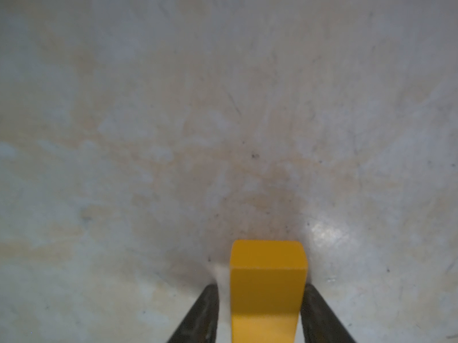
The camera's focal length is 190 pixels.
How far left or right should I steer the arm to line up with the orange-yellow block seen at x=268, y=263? right by 0.5cm
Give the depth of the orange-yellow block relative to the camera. roughly 6.8cm
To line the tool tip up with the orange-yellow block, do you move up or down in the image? up
